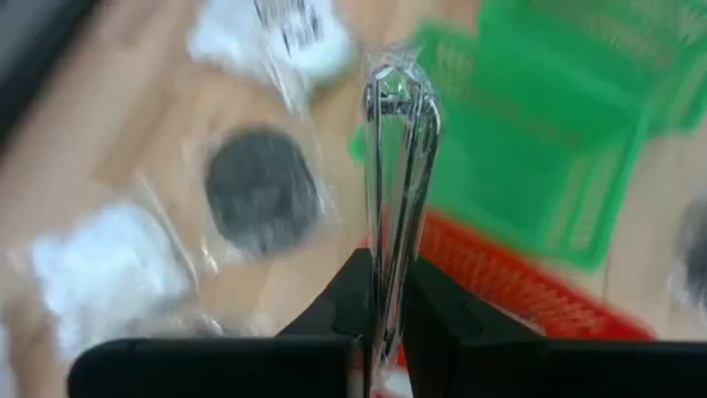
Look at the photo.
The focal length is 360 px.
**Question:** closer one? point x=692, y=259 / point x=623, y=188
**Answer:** That would be point x=623, y=188.

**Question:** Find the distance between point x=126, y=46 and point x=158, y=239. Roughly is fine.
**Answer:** My estimate is 18 cm.

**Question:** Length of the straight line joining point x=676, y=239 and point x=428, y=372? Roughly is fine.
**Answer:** Best guess: 28 cm.

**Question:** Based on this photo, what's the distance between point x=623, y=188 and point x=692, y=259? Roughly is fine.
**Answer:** 10 cm or so.

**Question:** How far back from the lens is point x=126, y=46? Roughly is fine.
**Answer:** Around 30 cm.

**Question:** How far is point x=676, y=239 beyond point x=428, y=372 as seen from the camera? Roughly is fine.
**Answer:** Looks like 18 cm.

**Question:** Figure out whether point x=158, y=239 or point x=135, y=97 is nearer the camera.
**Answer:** Point x=158, y=239 is nearer the lens.

